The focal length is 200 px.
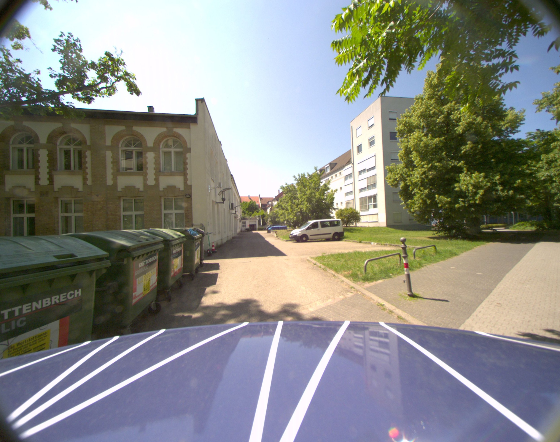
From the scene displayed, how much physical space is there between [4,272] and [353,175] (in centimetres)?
3916

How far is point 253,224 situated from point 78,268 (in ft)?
252

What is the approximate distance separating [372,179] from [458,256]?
26.2 metres

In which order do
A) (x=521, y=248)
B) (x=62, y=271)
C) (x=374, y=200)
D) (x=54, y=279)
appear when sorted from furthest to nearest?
(x=374, y=200) → (x=521, y=248) → (x=62, y=271) → (x=54, y=279)

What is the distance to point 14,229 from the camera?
1016cm

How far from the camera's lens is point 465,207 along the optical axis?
1264 centimetres

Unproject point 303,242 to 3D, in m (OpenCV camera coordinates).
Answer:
(1.85, 1.62, 16.61)

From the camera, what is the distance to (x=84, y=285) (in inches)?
69.3

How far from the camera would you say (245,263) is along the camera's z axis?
27.0ft

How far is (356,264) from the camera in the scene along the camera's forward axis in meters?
6.92

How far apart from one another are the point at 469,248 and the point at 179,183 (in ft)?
51.7

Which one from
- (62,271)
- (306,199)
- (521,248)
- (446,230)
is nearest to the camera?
(62,271)

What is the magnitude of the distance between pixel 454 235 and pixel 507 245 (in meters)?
3.76

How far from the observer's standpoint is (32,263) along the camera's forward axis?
165cm

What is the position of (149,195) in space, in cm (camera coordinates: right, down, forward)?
(-721, -153, 1080)

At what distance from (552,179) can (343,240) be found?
12.0 meters

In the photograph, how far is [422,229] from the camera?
2995cm

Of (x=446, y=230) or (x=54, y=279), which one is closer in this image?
(x=54, y=279)

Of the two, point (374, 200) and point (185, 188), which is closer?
point (185, 188)

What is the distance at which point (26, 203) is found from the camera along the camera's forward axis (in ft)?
33.7

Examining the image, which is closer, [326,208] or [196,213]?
[196,213]

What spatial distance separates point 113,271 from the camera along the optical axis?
2316 mm

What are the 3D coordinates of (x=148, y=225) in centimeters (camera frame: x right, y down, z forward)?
(-725, 11, 1077)
